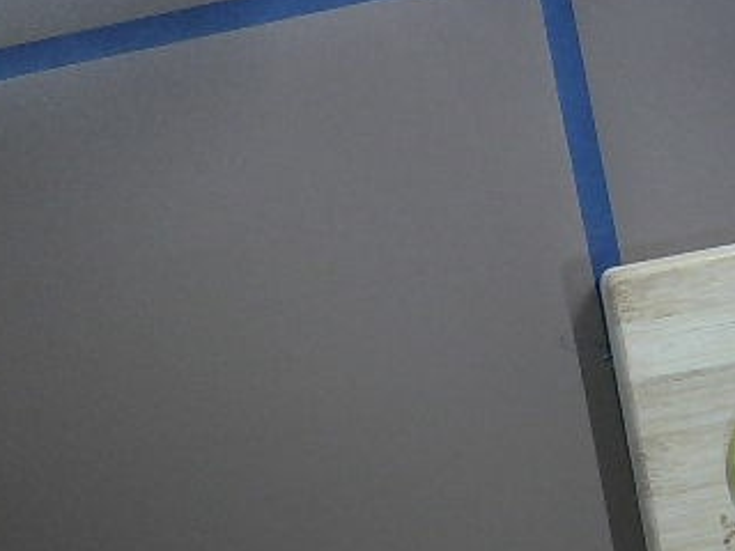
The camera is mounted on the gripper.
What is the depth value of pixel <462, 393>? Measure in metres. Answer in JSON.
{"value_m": 0.348}
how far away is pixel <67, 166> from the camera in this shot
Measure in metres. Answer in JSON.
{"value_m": 0.358}
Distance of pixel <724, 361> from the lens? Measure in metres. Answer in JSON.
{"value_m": 0.327}
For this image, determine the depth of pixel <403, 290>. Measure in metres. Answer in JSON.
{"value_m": 0.349}
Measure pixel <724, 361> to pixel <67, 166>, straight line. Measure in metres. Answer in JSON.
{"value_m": 0.220}
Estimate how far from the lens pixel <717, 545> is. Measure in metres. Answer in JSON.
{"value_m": 0.328}
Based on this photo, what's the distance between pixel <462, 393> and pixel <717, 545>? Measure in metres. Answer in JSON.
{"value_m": 0.094}
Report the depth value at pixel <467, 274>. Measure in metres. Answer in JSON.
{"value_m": 0.347}
